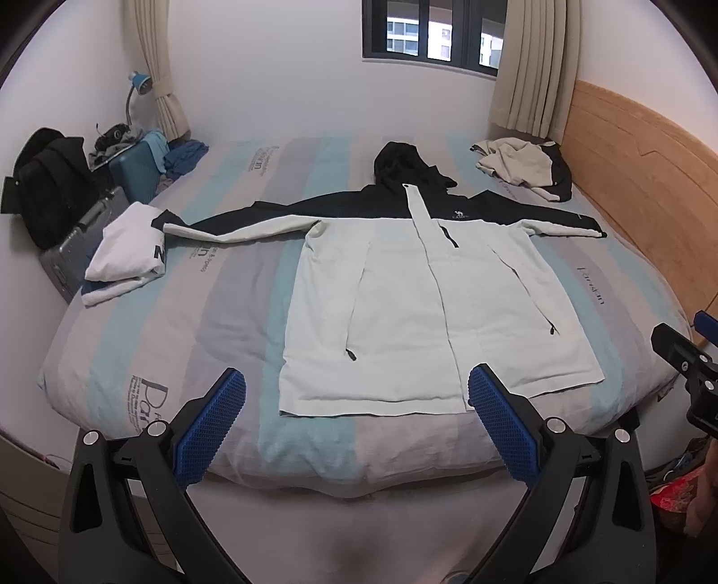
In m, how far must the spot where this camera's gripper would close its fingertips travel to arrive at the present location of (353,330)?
0.343

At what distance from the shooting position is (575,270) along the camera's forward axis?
0.575 m

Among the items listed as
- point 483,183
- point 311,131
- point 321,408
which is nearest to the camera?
point 321,408

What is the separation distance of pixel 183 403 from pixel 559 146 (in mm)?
1806

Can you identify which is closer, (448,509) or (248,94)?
(448,509)

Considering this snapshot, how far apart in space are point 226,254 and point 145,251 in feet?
0.746

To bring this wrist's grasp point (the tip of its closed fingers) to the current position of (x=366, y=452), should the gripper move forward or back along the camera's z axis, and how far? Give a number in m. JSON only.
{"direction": "forward", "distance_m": 0.214}

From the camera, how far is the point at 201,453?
0.070 meters

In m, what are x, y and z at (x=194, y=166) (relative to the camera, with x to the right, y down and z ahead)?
(-0.785, -0.626, 1.107)

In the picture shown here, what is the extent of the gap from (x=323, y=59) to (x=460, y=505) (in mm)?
1657

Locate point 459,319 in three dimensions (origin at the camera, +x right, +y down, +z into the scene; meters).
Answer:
(0.190, 0.046, 0.476)

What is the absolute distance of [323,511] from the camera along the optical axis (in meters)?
0.442

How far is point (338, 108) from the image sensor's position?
1.128 m

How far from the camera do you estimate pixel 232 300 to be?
20.78 inches

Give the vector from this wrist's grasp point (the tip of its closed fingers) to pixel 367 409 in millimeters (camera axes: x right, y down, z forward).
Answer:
(20, 132, 247)

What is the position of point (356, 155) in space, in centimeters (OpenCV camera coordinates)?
(1.0, -58.2, 107.7)

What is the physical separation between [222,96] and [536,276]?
60.26 inches

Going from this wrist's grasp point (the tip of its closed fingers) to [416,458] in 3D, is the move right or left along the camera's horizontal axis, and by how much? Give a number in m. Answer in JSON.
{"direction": "right", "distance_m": 0.092}

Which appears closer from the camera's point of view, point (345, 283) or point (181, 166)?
point (345, 283)

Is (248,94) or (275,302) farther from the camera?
(248,94)

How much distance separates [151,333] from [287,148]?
3.330ft

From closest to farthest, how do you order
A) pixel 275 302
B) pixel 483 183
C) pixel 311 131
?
1. pixel 275 302
2. pixel 483 183
3. pixel 311 131

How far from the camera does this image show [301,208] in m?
0.759

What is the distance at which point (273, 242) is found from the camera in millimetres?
661

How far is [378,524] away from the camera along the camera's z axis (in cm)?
42.2

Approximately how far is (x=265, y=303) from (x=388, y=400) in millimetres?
294

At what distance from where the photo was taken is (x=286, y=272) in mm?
583
